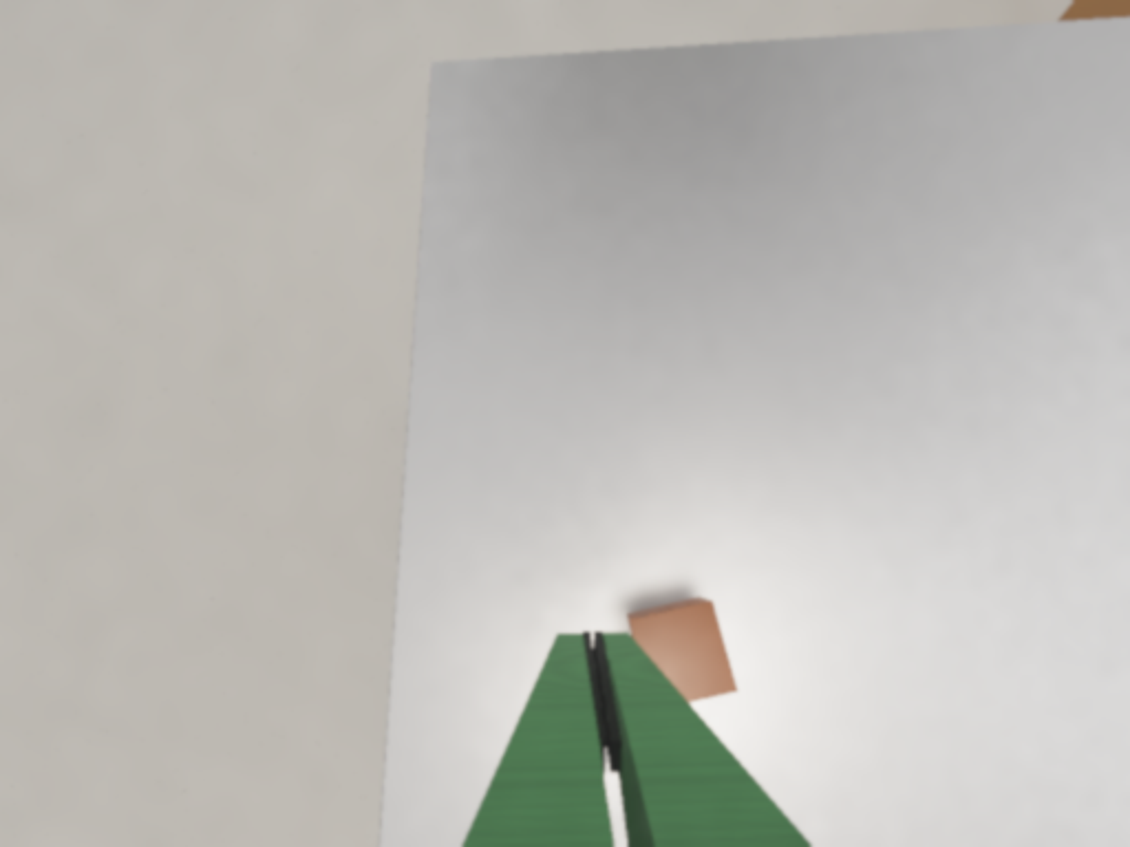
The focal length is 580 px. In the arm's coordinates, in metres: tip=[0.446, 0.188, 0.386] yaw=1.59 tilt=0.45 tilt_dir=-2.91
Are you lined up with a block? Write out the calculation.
Block: at (687, 647)
Spot straight below the gripper: (603, 593)
Offset right in the image ≈ 0.051 m
Offset up in the image ≈ -0.031 m
Image right, in the arm's axes = (cos(yaw), sin(yaw)) = (cos(1.59), sin(1.59)) = (-0.019, 1.000)
Image up, in the arm's axes = (-sin(yaw), cos(yaw)) = (-1.000, -0.019)
Move = offset right × image right + offset up × image up = 0.051 × (-0.019, 1.000) + (-0.031) × (-1.000, -0.019) = (0.030, 0.052) m
Goal = tip + move = (0.446, 0.188) + (0.030, 0.052) = (0.476, 0.240) m
Length of the move = √(0.030² + 0.052²) = 0.060 m
Lined up (within 0.02 m)? 0.060 ≥ 0.02, so no
